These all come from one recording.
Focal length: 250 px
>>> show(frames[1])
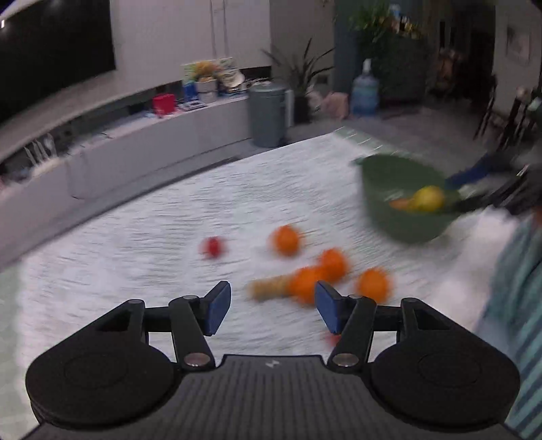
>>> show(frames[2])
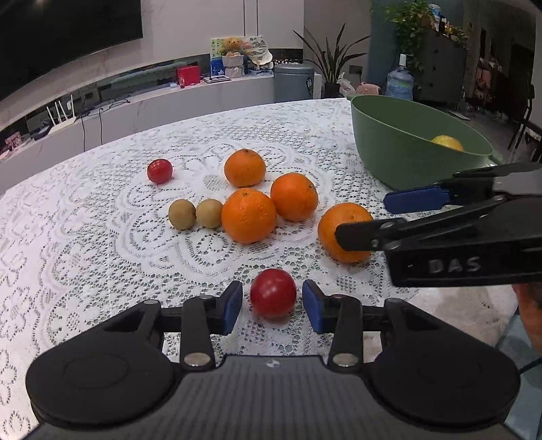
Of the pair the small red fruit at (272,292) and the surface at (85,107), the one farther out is the surface at (85,107).
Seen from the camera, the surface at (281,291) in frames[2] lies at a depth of 0.15 metres.
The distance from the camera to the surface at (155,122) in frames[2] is 1.30 metres.
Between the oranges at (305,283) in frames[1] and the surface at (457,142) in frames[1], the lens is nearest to the oranges at (305,283) in frames[1].
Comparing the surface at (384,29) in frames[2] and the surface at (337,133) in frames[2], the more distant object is the surface at (384,29) in frames[2].
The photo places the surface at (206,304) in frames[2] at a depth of 0.11 metres.
